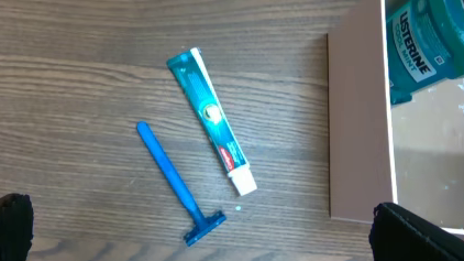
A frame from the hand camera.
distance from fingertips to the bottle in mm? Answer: The bottle is 228 millimeters away.
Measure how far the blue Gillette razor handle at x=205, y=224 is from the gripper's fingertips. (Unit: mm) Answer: 219 millimeters, roughly.
